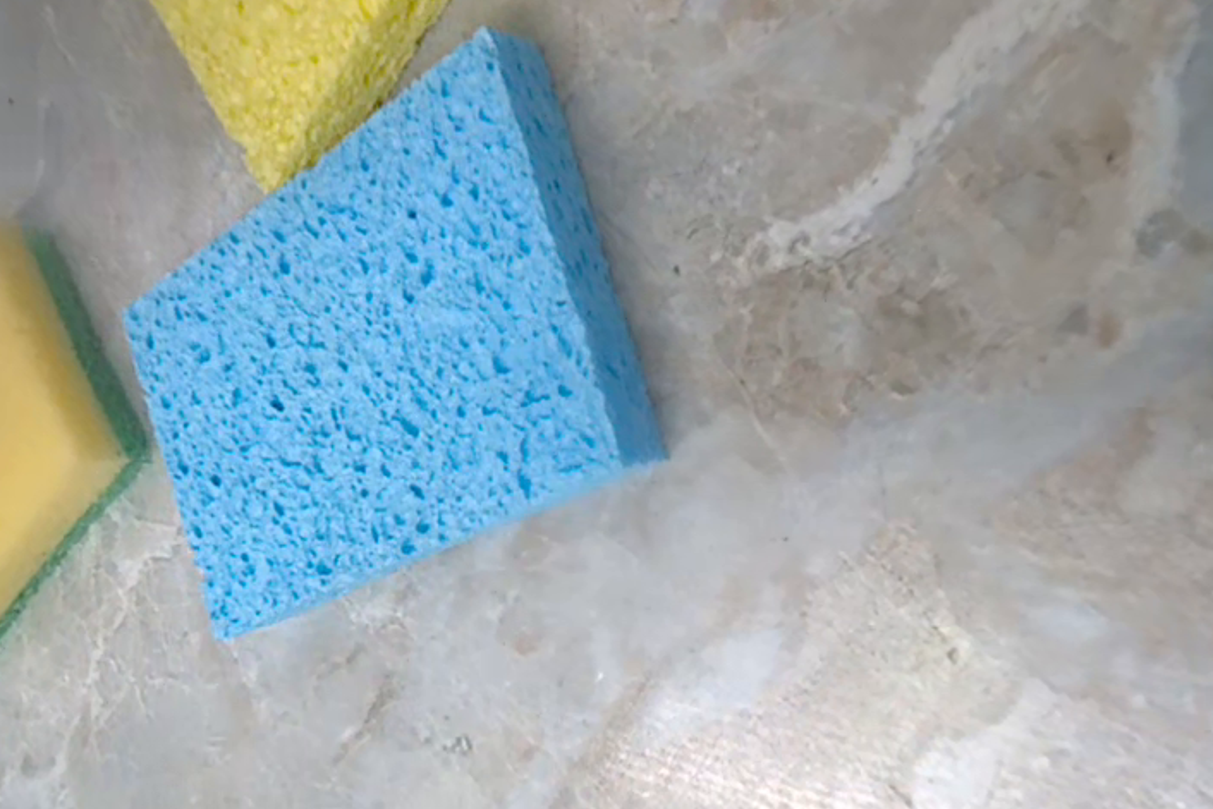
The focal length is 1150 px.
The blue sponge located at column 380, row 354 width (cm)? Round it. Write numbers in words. Eight centimetres.
